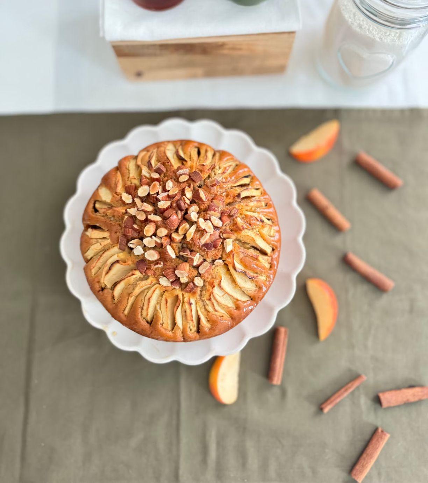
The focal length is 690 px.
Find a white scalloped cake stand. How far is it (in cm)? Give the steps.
Position in the image: (269, 183)
Edges: (116, 346), (255, 147)
Size in pixels = √((255 − 116)² + (346 − 147)²) = 243 px
True size ≈ 29.8 cm
Distance = focal length × true size ÷ size in pixels = 690 × 29.8 ÷ 243 = 84.6 cm
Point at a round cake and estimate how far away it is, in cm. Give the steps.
Position in the image: (180, 242)
Edges: (147, 336), (211, 148)
Size in pixels = √((211 − 147)² + (336 − 148)²) = 199 px
True size ≈ 22.5 cm
Distance = focal length × true size ÷ size in pixels = 690 × 22.5 ÷ 199 = 78.0 cm
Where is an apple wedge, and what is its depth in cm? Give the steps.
Position in the image: (322, 305)
Edges: (316, 278), (328, 336)
Size in pixels = √((328 − 316)² + (336 − 278)²) = 59 px
True size ≈ 7.6 cm
Distance = focal length × true size ÷ size in pixels = 690 × 7.6 ÷ 59 = 88.9 cm
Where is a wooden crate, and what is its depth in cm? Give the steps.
Position in the image: (204, 56)
Edges: (119, 61), (290, 50)
Size in pixels = √((290 − 119)² + (61 − 50)²) = 171 px
True size ≈ 22.2 cm
Distance = focal length × true size ÷ size in pixels = 690 × 22.2 ÷ 171 = 89.6 cm
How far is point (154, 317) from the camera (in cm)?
77.9
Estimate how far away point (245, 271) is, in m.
0.78
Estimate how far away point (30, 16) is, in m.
0.96
